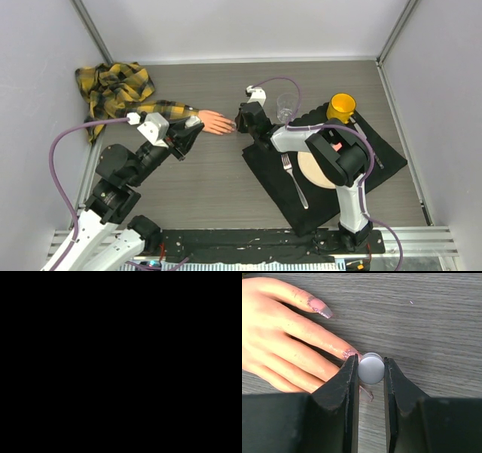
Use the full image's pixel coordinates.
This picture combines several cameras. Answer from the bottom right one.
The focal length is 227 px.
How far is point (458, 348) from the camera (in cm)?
16.4
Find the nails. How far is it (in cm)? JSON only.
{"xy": [320, 308], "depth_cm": 18.6}
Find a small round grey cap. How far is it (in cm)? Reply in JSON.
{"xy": [371, 368], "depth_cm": 12.7}
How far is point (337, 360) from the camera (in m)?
0.19
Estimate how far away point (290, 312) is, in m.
0.18
